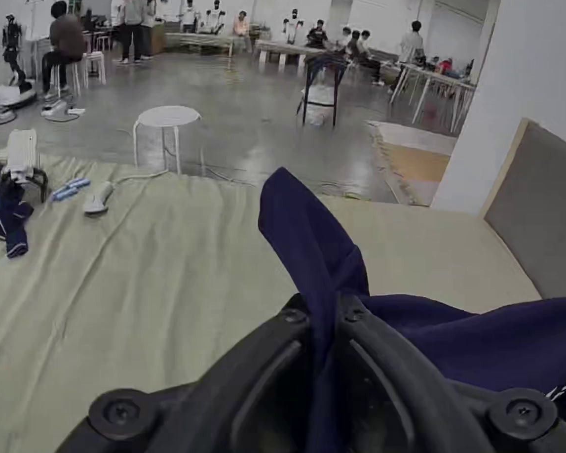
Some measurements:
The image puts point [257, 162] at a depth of 2.0 m.
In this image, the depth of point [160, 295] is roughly 0.5 m.
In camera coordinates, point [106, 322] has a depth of 0.4 m.
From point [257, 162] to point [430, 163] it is 1.6 m.
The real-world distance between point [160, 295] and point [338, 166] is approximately 1.8 m.
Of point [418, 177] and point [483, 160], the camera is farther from point [418, 177].
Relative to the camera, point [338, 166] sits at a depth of 2.1 m.
